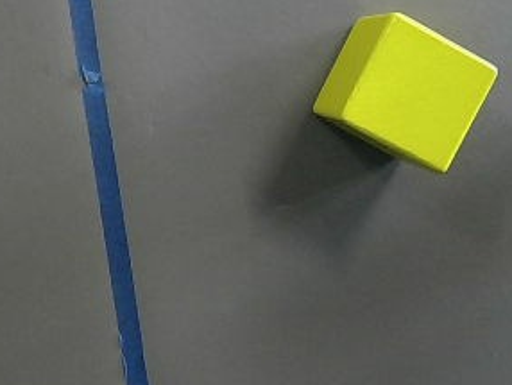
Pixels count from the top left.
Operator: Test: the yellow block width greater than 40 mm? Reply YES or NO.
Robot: YES.
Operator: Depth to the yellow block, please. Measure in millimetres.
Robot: 329 mm.
